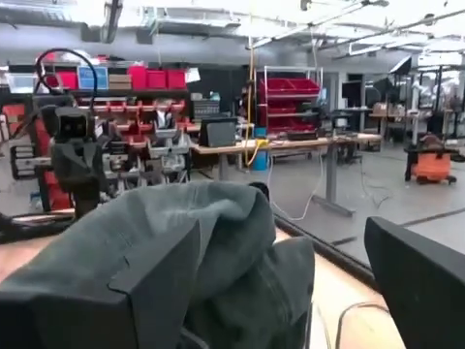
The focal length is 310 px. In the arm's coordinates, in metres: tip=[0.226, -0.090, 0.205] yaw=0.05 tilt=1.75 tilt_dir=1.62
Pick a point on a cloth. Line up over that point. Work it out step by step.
Cloth: at (247, 309)
Going straight down, the gripper lands: below the image
Error right in the image ≈ -0.016 m
Error up in the image ≈ 0.086 m
Image right, in the arm's axes = (cos(yaw), sin(yaw)) = (cos(0.05), sin(0.05)) = (0.999, 0.050)
Image up, in the arm's axes = (-sin(yaw), cos(yaw)) = (-0.050, 0.999)
Move = error right × image right + error up × image up = -0.016 × (0.999, 0.050) + 0.086 × (-0.050, 0.999) = (-0.020, 0.085) m
Target = tip + move = (0.226, -0.090) + (-0.020, 0.085) = (0.206, -0.005) m
Length of the move = √((-0.020)² + 0.085²) = 0.087 m
Lined up before the move (within 0.02 m)? 0.087 ≥ 0.02, so no
